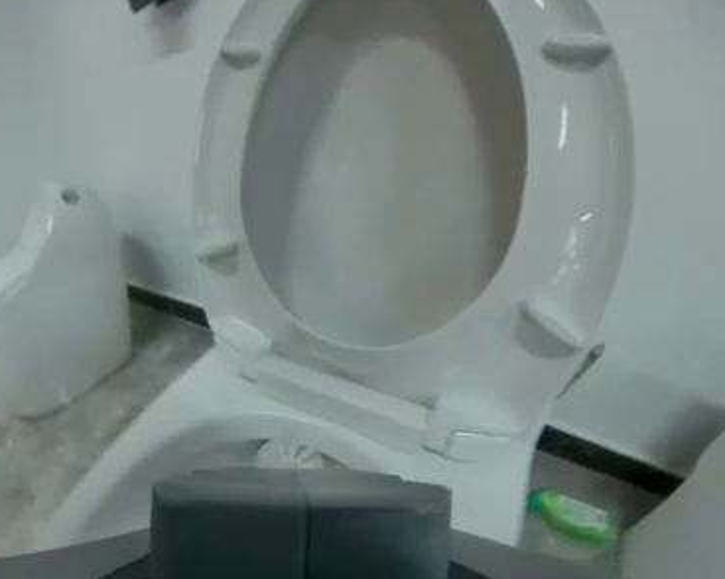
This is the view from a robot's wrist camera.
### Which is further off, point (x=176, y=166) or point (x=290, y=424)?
point (x=176, y=166)

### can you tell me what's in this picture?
it's a bathroom view of a white toilet with its seat raised, a dark gripper in front, and a green item on the floor to the right.

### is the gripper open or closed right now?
it looks closed, with the two dark jaws pressed together.

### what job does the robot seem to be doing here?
it seems to be cleaning the toilet bowl with a brush.

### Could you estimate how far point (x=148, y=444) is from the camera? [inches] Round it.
8 inches

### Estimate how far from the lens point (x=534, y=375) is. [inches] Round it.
8 inches

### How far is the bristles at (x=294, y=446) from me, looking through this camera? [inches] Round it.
11 inches

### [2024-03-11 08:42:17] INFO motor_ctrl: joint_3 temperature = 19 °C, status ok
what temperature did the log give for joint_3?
19 °C

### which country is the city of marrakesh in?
marrakesh is in morocco.

